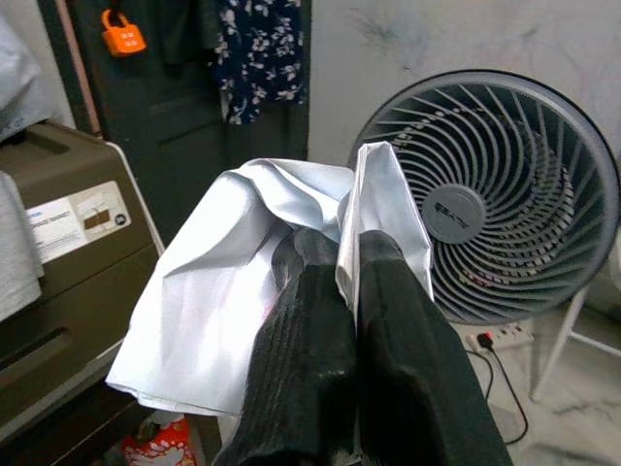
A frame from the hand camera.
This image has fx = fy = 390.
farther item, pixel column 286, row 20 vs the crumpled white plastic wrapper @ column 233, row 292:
pixel column 286, row 20
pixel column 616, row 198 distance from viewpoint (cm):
32.3
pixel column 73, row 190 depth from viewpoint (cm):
37.7
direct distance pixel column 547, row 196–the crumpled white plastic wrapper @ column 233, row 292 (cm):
33.7
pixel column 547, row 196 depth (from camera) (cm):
35.1
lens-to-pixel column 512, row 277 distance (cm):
38.7
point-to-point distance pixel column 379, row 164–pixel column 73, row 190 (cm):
36.6
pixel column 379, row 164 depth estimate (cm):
10.8
